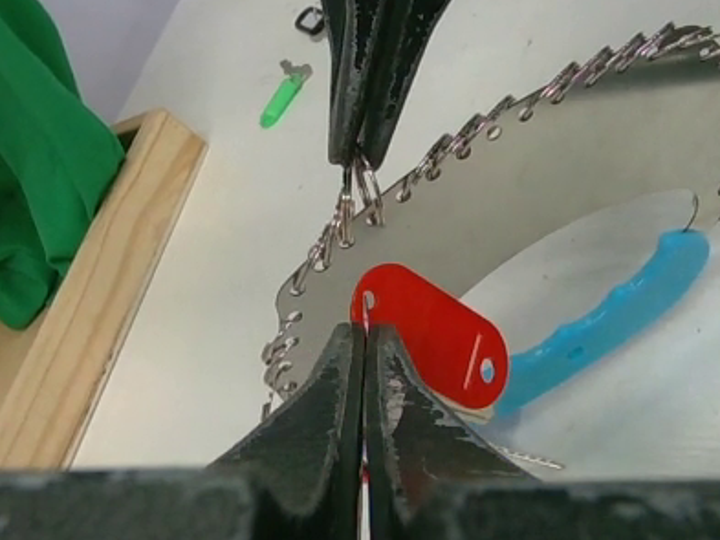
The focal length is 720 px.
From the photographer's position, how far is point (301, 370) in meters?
0.183

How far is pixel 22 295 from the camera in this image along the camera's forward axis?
1.984ft

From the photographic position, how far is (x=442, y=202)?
189mm

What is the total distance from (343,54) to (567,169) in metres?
0.073

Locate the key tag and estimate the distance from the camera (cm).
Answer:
(427, 330), 15.9 cm

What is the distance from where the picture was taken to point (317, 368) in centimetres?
11.5

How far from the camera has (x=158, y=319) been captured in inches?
19.48

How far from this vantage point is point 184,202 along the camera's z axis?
21.96 inches

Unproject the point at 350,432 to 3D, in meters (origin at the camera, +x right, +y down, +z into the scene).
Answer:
(-0.001, 0.021, 0.091)

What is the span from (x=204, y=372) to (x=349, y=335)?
0.318m

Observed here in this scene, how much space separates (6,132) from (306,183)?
0.741 ft

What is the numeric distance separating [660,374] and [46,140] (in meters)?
0.422

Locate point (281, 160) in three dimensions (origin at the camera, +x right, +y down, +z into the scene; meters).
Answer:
(-0.055, -0.077, 0.503)

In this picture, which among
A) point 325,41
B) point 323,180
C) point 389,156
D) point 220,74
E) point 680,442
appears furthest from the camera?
point 220,74

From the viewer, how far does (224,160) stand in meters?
0.553

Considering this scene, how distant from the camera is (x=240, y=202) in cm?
50.8

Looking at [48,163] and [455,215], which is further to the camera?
[48,163]

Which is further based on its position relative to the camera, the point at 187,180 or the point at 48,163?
the point at 187,180
